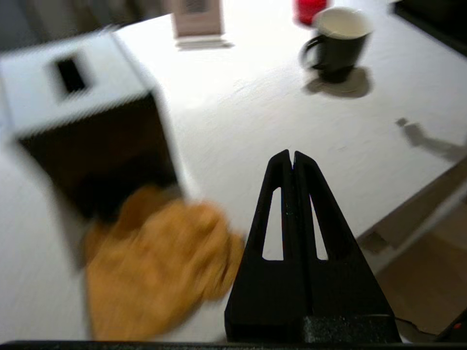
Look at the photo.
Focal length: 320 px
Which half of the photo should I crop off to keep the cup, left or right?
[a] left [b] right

[a] left

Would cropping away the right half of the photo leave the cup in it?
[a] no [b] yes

[a] no

